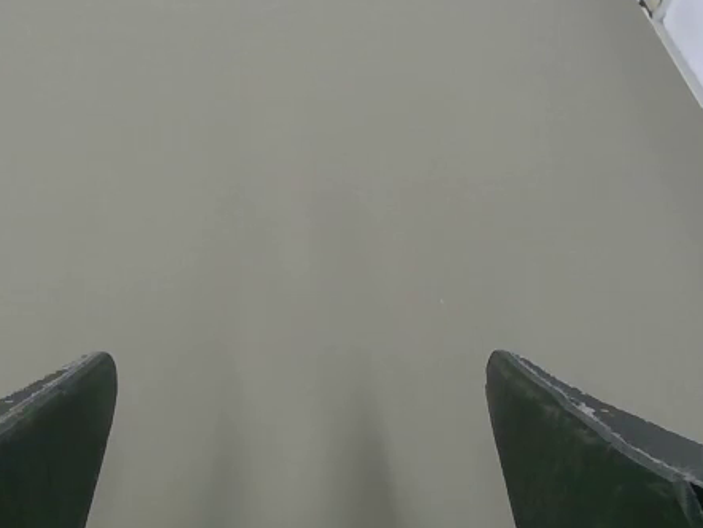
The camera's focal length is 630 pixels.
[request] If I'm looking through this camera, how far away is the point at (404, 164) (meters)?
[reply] 0.330 m.
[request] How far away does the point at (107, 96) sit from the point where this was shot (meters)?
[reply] 0.342 m, roughly.
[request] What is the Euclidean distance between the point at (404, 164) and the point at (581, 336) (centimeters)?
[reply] I'd say 12.3 cm.
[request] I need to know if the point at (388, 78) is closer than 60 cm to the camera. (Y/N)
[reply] Y.
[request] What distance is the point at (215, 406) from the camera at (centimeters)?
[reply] 24.0 cm or so.
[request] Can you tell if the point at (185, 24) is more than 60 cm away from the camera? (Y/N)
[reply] N.
